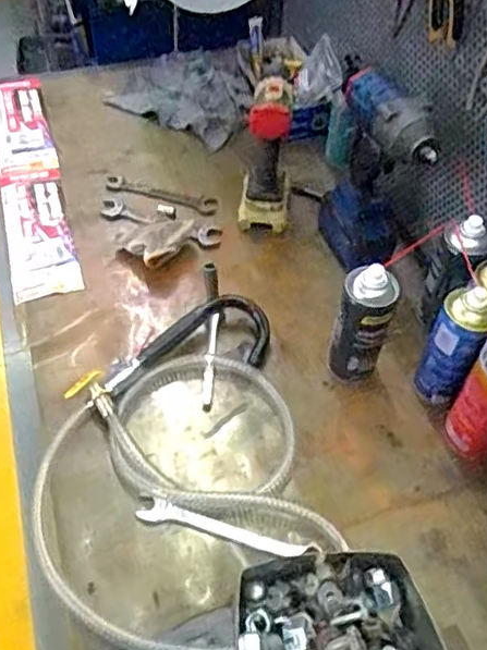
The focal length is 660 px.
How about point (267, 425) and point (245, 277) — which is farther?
point (245, 277)

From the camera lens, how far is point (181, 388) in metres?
0.865

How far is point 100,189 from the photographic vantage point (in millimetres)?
1103

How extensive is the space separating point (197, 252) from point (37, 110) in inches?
19.75

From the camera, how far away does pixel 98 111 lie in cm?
124.5

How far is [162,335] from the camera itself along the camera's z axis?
0.887 m

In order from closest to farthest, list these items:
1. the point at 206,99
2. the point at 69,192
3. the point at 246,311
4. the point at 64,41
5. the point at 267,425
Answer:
the point at 267,425
the point at 246,311
the point at 69,192
the point at 206,99
the point at 64,41

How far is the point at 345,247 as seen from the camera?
1.007 metres

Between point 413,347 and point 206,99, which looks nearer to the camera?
point 413,347

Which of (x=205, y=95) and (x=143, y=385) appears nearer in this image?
(x=143, y=385)

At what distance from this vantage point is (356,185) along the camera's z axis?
0.965m

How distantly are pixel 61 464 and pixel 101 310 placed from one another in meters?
0.239

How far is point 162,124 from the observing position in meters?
1.221

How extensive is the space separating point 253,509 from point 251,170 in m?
0.564

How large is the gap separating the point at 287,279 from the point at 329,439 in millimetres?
244

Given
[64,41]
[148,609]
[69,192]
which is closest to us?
[148,609]

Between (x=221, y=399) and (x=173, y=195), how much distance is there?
40.1 cm

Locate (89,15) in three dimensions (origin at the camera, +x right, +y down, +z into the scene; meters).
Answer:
(-0.351, -0.707, 1.456)

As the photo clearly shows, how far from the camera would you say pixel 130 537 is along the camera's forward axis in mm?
742

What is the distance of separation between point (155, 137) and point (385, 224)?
0.488 meters

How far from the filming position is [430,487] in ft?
2.597

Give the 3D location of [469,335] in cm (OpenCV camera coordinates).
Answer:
(26.0, 1.2, 76.7)

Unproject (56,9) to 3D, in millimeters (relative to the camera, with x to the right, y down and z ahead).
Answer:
(-701, -1181, 2378)
